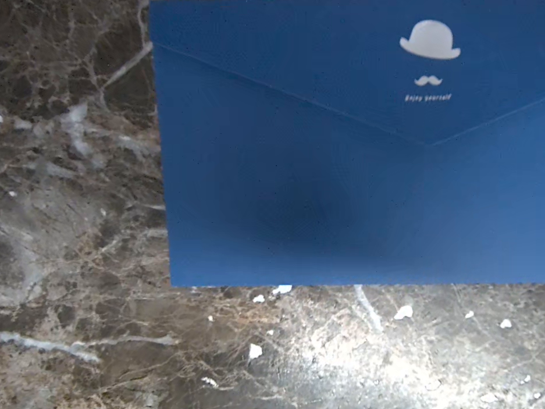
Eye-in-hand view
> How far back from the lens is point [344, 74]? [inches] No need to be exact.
It's roughly 6 inches from the lens.
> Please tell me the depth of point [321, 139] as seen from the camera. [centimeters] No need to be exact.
It's 16 centimeters away.
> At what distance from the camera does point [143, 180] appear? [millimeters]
About 185 millimeters.
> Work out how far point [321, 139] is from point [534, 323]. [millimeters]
It comes to 120 millimeters.
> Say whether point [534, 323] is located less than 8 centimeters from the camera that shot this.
no
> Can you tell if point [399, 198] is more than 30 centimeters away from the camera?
no
